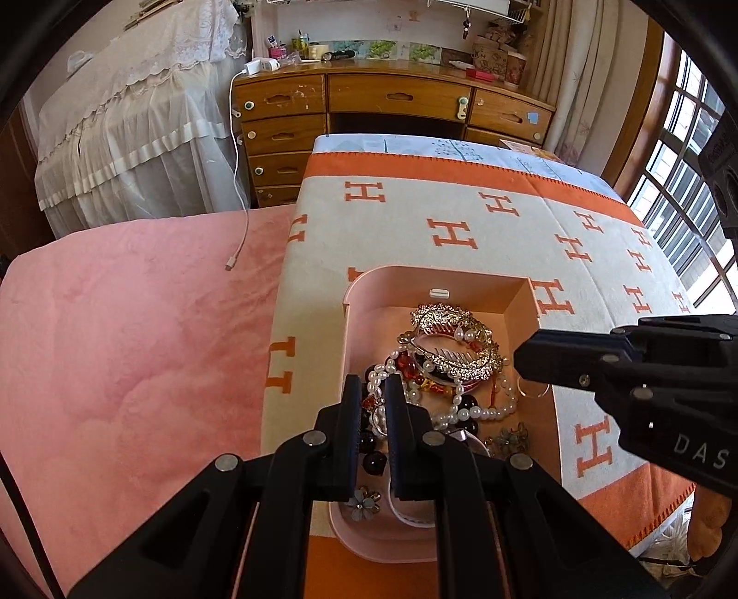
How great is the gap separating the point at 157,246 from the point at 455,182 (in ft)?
1.820

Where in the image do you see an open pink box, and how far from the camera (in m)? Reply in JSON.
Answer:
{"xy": [443, 274], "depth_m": 0.190}

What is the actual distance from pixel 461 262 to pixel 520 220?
0.131 metres

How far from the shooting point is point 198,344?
34.2 centimetres

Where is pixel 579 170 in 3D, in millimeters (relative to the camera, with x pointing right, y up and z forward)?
(487, 328, 454)

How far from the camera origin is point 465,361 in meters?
0.175

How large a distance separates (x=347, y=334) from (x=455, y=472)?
4.34 inches

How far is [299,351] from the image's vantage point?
0.204 m

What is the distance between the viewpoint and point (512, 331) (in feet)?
0.662

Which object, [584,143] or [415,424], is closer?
[415,424]

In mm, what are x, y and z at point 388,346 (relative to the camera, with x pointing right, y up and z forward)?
(15, -24, 205)

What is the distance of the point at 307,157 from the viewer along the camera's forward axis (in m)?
0.961

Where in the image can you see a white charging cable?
(230, 262)

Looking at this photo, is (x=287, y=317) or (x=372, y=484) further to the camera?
(x=287, y=317)

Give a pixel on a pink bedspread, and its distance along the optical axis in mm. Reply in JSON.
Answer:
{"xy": [139, 346], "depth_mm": 334}

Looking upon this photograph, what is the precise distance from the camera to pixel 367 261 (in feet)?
0.834

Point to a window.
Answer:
(683, 184)

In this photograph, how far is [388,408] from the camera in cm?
9.6

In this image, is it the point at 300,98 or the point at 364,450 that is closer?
the point at 364,450

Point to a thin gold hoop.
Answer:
(533,390)

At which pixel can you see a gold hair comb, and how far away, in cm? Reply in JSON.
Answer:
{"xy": [457, 341], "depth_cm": 20.4}

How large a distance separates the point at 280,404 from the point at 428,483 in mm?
140

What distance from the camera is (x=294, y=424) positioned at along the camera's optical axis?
17.4cm
